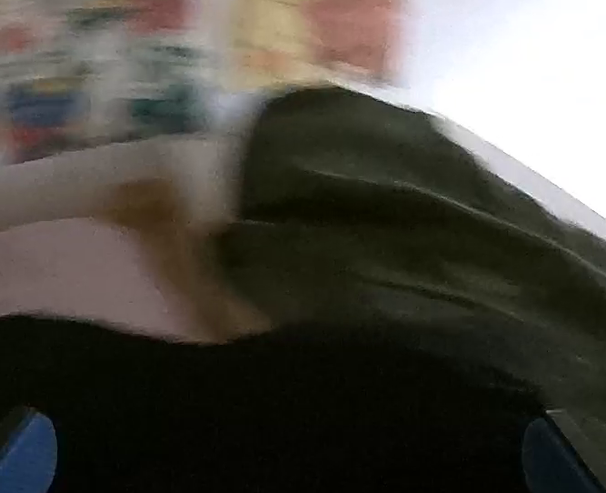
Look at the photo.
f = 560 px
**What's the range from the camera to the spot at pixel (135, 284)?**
51.7 centimeters

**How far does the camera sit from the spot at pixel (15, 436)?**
9.0 centimeters

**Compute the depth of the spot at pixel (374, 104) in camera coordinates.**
57.4 centimeters

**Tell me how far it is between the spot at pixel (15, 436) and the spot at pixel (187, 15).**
64.6 centimeters

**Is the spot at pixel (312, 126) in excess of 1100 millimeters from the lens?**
No

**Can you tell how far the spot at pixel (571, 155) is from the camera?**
106.6 centimeters

